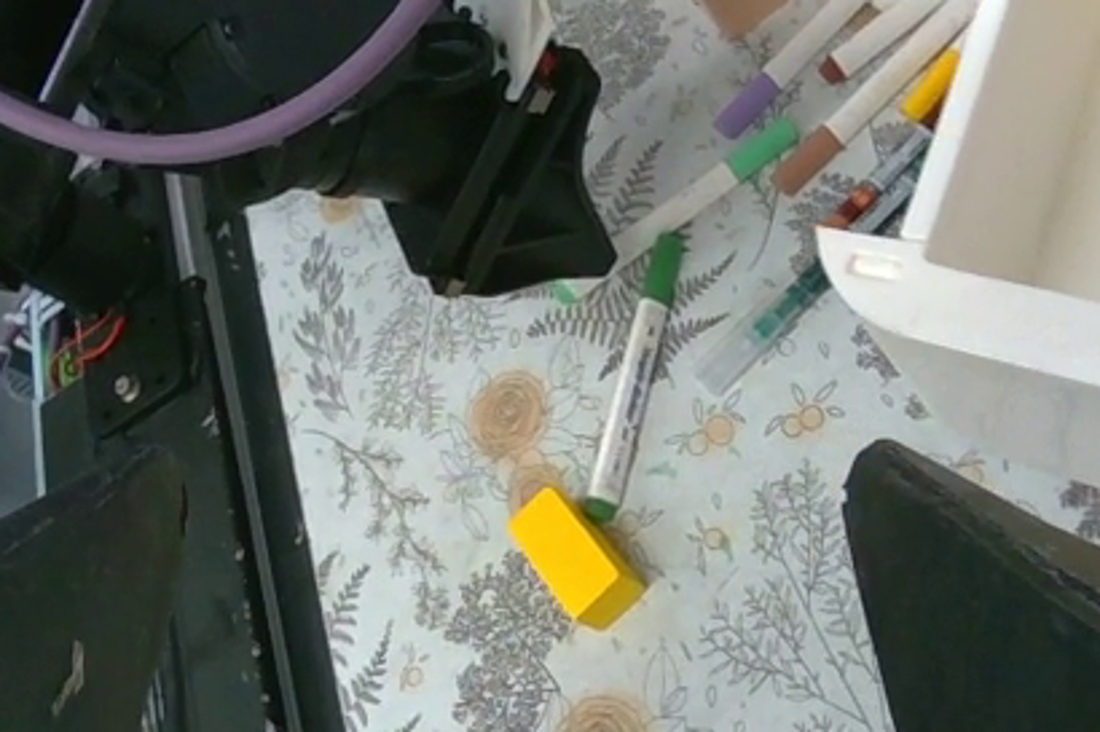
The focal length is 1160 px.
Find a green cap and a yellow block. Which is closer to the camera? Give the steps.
Green cap: pixel (765, 143), depth ≈ 48.6 cm
Yellow block: pixel (591, 580), depth ≈ 42.8 cm
Depths: 42.8 < 48.6
Closer to the camera: yellow block
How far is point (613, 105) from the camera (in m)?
0.546
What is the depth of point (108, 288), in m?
0.645
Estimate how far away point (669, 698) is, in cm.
42.3
